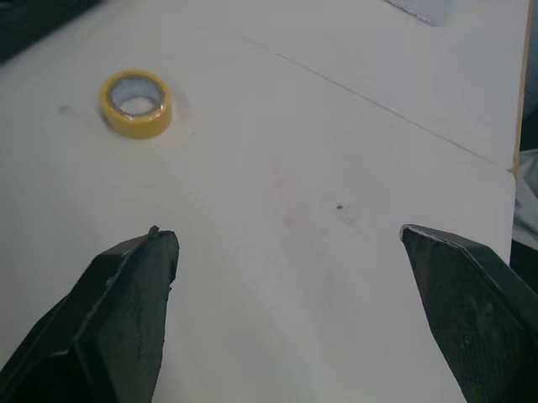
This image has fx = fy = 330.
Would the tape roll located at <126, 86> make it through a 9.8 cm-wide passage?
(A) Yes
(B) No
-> A
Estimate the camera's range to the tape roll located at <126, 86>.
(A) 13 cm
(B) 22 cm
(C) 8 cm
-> B
